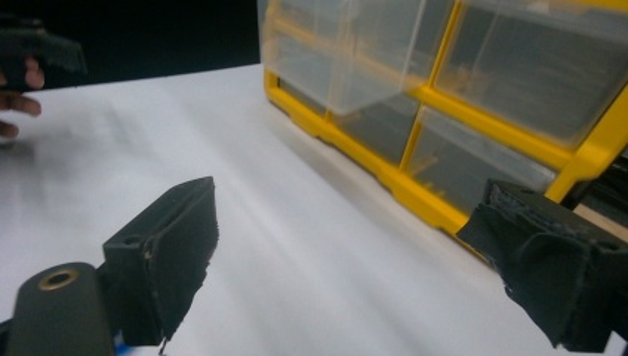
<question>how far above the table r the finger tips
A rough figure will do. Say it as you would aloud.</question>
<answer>Six inches</answer>
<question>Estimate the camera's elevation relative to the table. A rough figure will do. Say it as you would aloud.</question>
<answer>Nine inches</answer>
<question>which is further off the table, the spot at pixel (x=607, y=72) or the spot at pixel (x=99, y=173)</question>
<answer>The spot at pixel (x=607, y=72)</answer>
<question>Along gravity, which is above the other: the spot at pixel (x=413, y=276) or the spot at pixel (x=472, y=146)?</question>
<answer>The spot at pixel (x=472, y=146)</answer>
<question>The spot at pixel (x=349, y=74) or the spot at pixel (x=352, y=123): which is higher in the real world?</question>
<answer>The spot at pixel (x=349, y=74)</answer>
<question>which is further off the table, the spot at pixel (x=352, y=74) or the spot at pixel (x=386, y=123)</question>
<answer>The spot at pixel (x=352, y=74)</answer>
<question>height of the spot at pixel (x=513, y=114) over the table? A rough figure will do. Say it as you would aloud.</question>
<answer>Five inches</answer>
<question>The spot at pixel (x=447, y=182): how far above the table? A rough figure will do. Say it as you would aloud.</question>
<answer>Two inches</answer>
